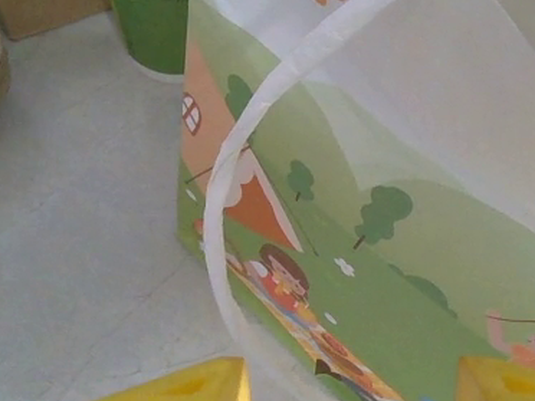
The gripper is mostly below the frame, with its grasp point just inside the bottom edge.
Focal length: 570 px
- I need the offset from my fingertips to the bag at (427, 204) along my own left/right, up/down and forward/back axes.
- right 0.7 in, up 0.2 in, forward 2.0 in
